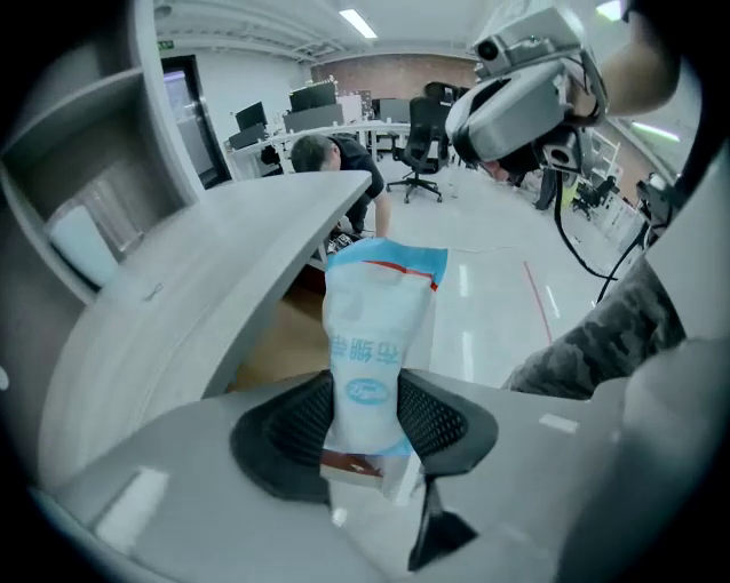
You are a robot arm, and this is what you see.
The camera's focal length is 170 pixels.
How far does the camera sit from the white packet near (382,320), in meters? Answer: Estimated at 0.113 m.
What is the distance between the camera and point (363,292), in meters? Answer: That's 0.117 m.
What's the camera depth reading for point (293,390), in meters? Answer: Approximately 0.085 m.
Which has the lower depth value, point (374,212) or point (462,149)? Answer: Point (462,149).
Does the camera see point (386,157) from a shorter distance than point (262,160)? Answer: No
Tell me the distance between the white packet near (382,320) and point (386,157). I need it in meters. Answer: Close to 4.006 m.
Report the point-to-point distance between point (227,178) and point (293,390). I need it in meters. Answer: About 3.848 m, straight-line.
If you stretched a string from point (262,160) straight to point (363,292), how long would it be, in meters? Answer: Looks like 3.777 m.
